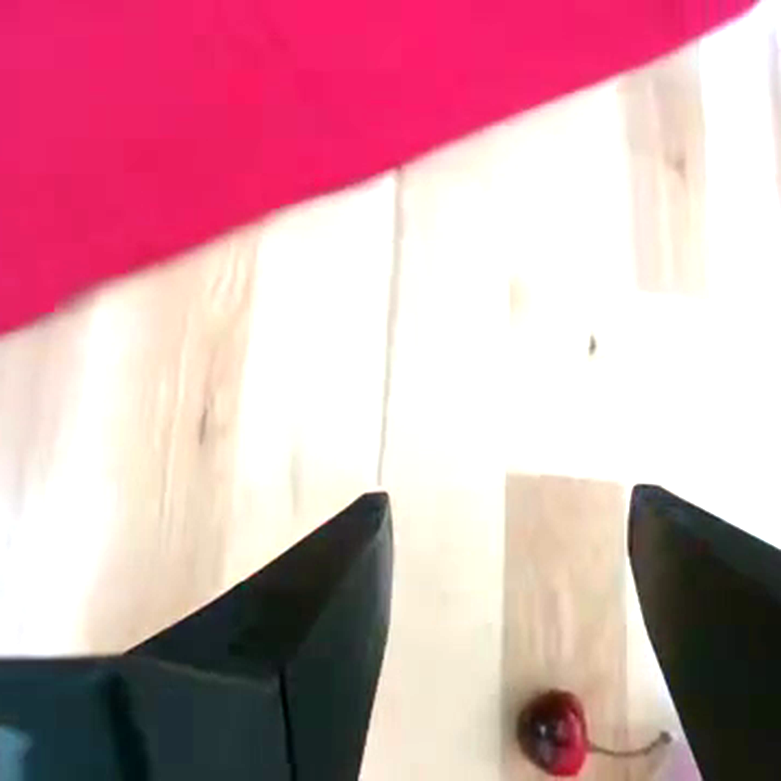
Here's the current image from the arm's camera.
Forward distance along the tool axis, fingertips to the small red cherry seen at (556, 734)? That'd be 0.069 meters.
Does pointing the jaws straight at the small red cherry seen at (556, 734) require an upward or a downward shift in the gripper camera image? Go down to aim at the small red cherry seen at (556, 734).
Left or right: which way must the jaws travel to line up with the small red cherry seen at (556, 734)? Right.
